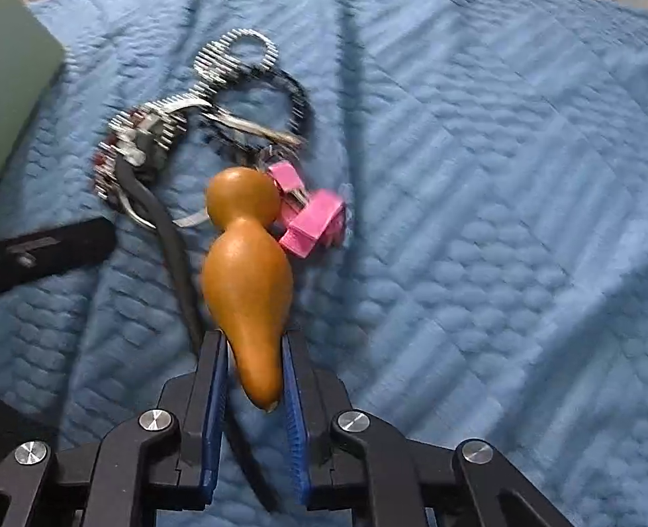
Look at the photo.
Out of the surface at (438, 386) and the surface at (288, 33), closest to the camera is the surface at (438, 386).
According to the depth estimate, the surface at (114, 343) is 149 millimetres from the camera.
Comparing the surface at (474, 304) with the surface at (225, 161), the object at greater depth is the surface at (225, 161).
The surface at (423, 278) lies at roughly 148 millimetres from the camera.
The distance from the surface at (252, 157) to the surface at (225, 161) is 13 millimetres.
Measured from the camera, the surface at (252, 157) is 166 millimetres away.
